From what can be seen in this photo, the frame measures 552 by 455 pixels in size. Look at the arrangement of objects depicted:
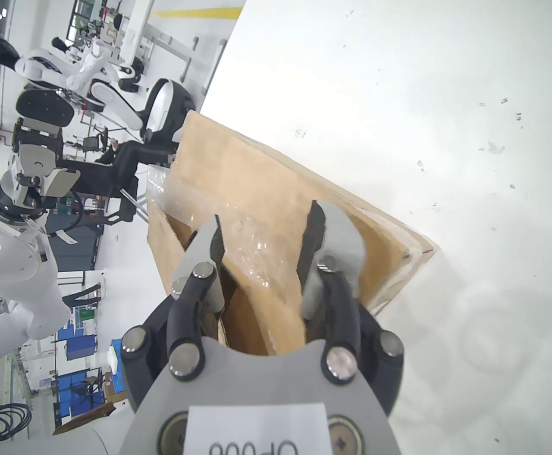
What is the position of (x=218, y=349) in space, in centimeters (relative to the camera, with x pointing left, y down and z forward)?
(1.4, 3.8, 6.1)

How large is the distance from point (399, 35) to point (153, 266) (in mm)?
2743

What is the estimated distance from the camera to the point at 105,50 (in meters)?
1.366

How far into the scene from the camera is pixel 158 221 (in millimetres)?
295

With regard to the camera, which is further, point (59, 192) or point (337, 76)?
point (337, 76)

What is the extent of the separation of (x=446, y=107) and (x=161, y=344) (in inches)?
12.21

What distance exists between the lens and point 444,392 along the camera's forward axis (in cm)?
19.1

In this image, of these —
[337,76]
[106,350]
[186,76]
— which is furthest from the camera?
[106,350]

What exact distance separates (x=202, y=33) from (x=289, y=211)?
280.0 centimetres

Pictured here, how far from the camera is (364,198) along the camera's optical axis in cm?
26.3

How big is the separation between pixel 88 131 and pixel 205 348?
17.182 feet

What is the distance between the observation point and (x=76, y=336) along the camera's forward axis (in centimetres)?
446.5

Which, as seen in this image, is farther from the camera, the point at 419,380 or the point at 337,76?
the point at 337,76

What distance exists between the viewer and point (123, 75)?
319.1cm

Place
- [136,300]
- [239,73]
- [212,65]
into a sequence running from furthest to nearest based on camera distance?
[136,300] > [212,65] > [239,73]

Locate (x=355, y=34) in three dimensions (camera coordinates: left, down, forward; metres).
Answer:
(-0.129, -0.273, 0.279)

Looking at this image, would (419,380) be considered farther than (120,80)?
No

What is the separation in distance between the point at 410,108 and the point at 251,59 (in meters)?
0.384

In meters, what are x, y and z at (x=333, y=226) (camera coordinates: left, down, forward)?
(-0.029, 0.002, 0.091)

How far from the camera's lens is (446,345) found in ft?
0.637

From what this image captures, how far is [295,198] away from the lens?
0.142m

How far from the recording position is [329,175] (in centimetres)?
30.2

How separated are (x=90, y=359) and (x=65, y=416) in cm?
117.3
